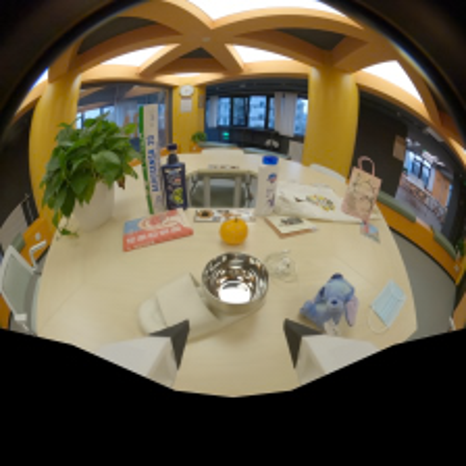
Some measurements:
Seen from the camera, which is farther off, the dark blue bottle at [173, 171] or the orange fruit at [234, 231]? It's the dark blue bottle.
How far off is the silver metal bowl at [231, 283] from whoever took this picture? Somewhere near 12.5 inches.
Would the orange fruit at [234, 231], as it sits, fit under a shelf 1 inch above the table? No
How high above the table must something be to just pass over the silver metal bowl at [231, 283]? It reaches 3.6 inches.
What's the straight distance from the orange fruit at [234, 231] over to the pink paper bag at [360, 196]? I get 23.4 inches.
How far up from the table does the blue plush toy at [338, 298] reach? Its top is 3.1 inches up.
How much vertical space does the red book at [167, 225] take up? It stands 0.6 inches high.
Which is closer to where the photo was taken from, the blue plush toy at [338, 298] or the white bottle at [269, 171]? The blue plush toy.
